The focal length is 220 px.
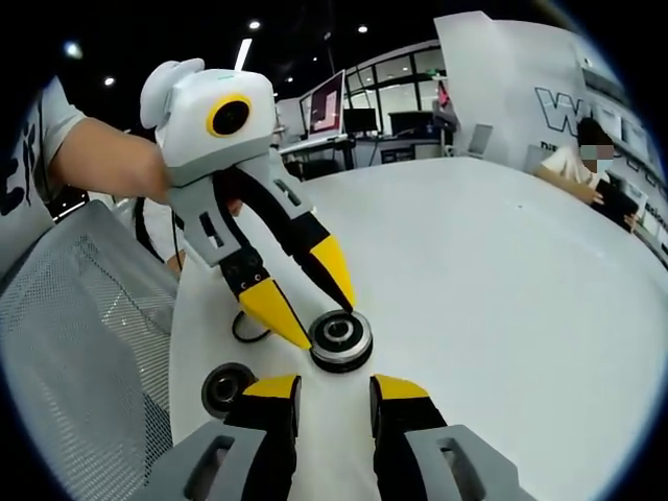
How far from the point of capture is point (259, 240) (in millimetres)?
306

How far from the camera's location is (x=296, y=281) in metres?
0.216

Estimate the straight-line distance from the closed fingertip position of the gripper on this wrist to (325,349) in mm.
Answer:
16

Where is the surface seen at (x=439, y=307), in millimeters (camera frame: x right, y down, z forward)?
(85, 33, 164)

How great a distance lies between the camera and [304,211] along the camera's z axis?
0.462ft

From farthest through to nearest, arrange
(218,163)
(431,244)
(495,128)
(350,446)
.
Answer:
(495,128)
(431,244)
(218,163)
(350,446)

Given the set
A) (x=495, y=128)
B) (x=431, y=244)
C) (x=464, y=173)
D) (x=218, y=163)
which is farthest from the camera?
(x=495, y=128)

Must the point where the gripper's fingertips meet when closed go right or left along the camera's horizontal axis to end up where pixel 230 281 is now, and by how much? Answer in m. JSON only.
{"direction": "left", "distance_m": 0.062}

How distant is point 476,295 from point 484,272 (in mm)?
39

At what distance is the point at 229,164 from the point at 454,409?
0.680 ft

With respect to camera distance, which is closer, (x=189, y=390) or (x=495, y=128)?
(x=189, y=390)

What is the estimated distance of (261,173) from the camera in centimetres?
13.5

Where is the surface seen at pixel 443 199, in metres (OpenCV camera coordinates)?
(0.198, -0.123, 0.360)

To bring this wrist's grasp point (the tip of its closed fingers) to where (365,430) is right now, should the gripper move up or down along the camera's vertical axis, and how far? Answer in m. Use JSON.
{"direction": "down", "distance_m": 0.030}

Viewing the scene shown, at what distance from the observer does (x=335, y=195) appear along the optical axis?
0.430m

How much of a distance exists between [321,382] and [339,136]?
0.652 m

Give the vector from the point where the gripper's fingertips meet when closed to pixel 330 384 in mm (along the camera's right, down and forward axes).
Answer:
(-8, 13, 0)

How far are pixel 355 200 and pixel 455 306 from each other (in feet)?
0.933

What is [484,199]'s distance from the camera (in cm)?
35.2

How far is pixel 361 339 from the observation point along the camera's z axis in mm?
131

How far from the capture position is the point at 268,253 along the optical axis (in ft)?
0.892

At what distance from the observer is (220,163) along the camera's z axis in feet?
0.370

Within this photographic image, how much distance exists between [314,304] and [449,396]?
129 millimetres

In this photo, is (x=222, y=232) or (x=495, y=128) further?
(x=495, y=128)

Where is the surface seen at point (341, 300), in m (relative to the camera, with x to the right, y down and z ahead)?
(0.004, 0.022, 0.141)

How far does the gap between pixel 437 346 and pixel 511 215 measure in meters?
0.315

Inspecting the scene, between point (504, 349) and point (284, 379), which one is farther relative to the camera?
point (504, 349)
